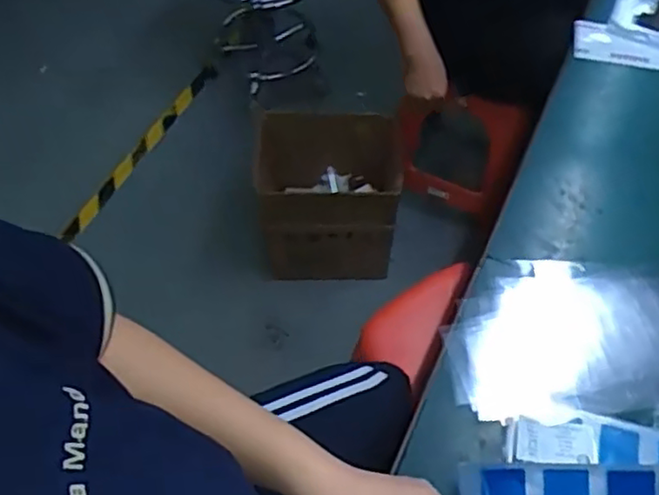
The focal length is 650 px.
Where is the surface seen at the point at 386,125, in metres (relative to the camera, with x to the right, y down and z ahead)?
(0.130, -0.275, 1.458)

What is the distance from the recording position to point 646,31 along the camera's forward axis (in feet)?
3.312

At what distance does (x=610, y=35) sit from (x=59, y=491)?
1027 millimetres

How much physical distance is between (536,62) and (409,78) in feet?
1.404

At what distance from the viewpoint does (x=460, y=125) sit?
5.831 ft

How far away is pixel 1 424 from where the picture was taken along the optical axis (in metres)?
0.247

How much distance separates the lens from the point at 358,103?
6.384 feet

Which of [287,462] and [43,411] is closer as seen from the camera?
[43,411]

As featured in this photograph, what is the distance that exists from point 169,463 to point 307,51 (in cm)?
188.8

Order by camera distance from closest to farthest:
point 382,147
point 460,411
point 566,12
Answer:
point 460,411 < point 566,12 < point 382,147

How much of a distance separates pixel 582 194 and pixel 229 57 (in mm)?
1395

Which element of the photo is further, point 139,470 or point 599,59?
point 599,59

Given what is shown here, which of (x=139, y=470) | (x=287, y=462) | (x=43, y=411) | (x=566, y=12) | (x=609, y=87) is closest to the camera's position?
(x=43, y=411)

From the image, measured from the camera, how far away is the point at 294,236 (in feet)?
4.876

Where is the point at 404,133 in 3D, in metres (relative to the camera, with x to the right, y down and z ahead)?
(0.171, -0.259, 1.472)

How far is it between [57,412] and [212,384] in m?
0.220

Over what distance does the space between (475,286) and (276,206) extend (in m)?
0.671

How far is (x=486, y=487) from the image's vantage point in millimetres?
643

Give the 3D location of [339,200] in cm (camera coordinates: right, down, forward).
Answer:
(2.1, -10.0, 136.6)

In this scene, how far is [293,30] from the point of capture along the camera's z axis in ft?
6.546

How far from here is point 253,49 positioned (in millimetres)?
2010

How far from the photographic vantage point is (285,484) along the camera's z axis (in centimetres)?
46.0

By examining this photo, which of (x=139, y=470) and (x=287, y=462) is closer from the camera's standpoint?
(x=139, y=470)
